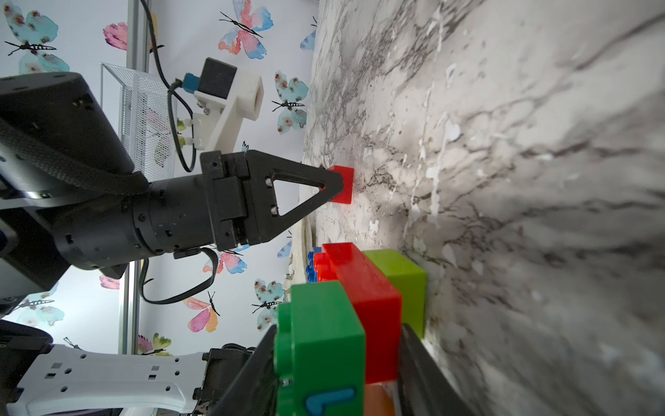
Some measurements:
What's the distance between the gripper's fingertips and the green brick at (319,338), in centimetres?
4.0 cm

